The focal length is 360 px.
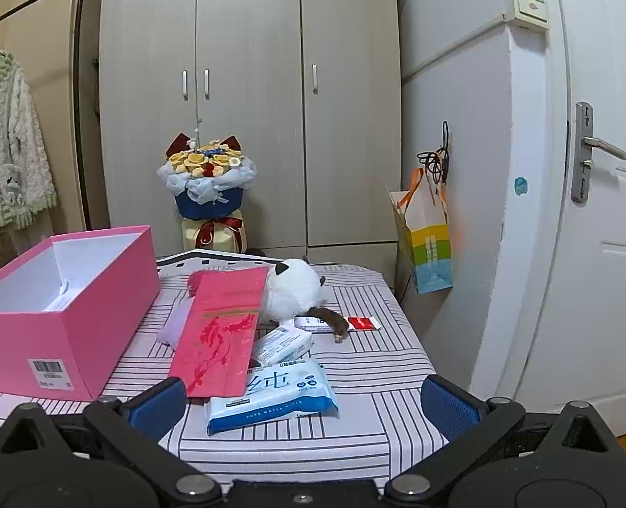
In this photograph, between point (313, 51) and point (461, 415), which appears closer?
point (461, 415)

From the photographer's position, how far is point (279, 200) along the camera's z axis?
1.253 meters

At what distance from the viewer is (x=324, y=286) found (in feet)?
1.989

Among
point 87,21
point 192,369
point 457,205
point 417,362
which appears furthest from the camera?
point 87,21

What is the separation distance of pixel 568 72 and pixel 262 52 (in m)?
0.918

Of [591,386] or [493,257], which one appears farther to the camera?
[591,386]

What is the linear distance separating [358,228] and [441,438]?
107.9 cm

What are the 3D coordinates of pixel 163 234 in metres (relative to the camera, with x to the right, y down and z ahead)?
(-0.524, -0.078, 1.214)

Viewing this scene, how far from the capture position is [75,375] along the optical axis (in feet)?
0.953

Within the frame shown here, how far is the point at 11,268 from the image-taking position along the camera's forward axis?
403mm

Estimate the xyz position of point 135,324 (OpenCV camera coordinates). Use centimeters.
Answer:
(-24.0, 9.1, 44.5)

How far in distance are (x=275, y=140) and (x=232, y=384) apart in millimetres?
1010

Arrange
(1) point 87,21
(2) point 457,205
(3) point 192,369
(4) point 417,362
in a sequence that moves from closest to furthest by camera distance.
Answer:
1. (3) point 192,369
2. (4) point 417,362
3. (2) point 457,205
4. (1) point 87,21

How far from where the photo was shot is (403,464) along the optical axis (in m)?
0.272

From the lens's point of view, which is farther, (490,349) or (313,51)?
(313,51)

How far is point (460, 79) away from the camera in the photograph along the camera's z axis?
81.8cm

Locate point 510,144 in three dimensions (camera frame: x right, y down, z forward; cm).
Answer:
(39.3, -22.8, 63.2)

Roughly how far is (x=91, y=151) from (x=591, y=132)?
1649 millimetres

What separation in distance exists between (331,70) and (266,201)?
514 millimetres

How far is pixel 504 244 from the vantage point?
0.691 metres

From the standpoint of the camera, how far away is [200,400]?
12.95 inches

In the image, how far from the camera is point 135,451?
5.6 centimetres

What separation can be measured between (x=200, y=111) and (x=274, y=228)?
0.486 metres
